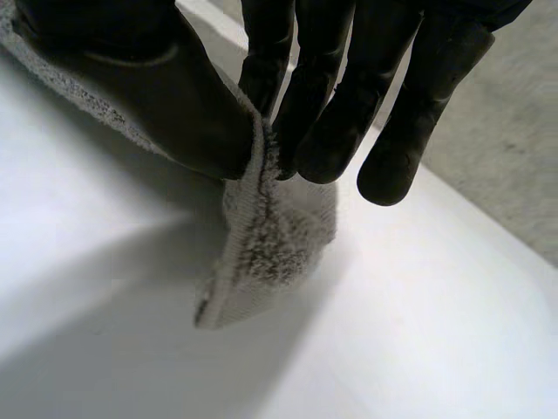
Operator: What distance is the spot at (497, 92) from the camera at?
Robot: about 54.0 centimetres
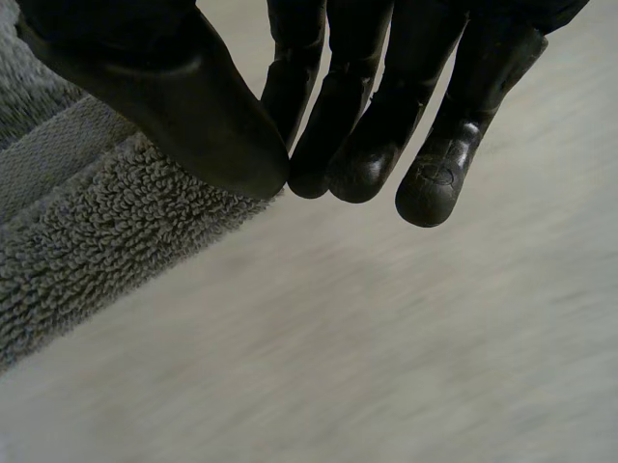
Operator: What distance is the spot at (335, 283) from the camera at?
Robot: about 57.0 centimetres
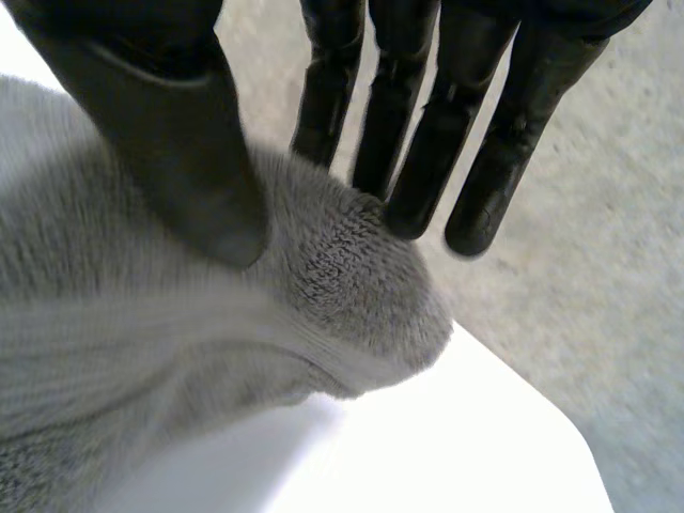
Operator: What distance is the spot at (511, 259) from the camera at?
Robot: about 57.3 centimetres
